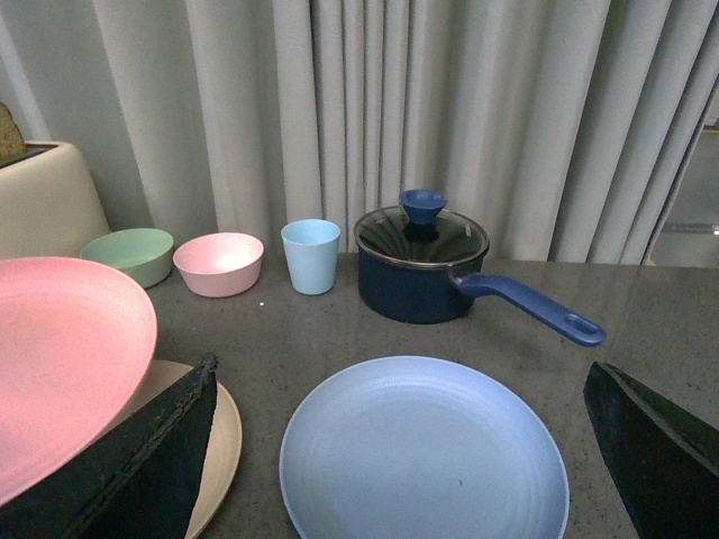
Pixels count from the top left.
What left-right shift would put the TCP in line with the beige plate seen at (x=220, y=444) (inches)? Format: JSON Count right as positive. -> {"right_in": -4.9}
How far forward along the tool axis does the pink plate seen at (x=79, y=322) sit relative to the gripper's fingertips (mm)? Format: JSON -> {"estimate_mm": 223}
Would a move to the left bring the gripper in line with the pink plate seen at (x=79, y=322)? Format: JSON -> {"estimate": true}
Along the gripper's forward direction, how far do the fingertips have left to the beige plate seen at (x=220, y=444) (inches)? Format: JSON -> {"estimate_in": 6.9}
